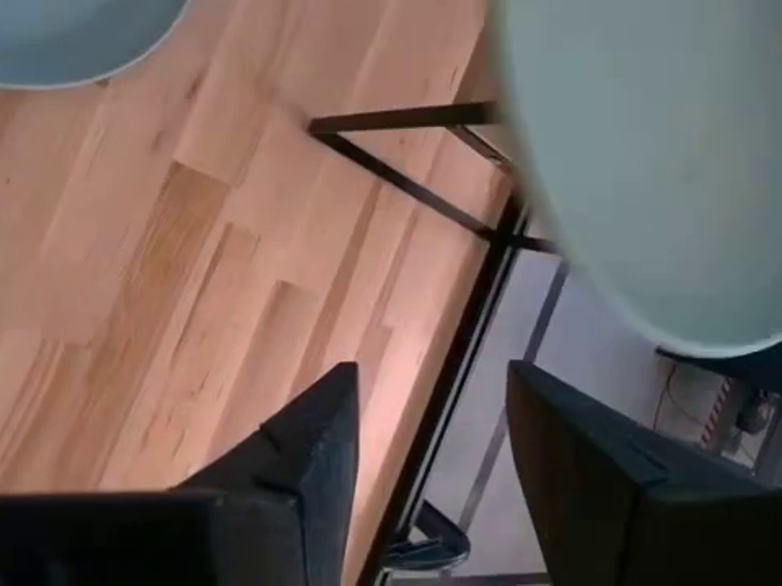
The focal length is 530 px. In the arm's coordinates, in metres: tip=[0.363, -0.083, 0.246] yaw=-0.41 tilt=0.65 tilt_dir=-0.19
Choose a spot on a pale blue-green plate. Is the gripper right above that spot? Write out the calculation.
Pale blue-green plate: at (8, 43)
Going straight down, the gripper lands at: (150, 247)
Error right in the picture ≈ -0.054 m
Error up in the picture ≈ 0.103 m
Picture right, in the arm's axes = (cos(yaw), sin(yaw)) = (cos(-0.41), sin(-0.41)) = (0.917, -0.399)
Picture up, in the arm's axes = (-sin(yaw), cos(yaw)) = (0.399, 0.917)
Move = error right × picture right + error up × picture up = -0.054 × (0.917, -0.399) + 0.103 × (0.399, 0.917) = (-0.008, 0.116) m
Target = tip + move = (0.363, -0.083) + (-0.008, 0.116) = (0.355, 0.033) m
Distance to move = √((-0.008)² + 0.116²) = 0.116 m
Lined up (within 0.02 m)? 0.116 ≥ 0.02, so no
